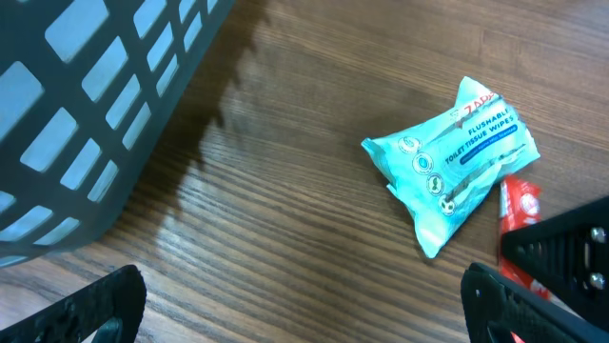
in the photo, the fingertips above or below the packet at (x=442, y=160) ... below
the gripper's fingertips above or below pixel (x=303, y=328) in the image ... above
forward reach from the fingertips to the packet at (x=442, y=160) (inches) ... 4.3
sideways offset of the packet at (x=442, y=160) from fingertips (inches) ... right: 3.5
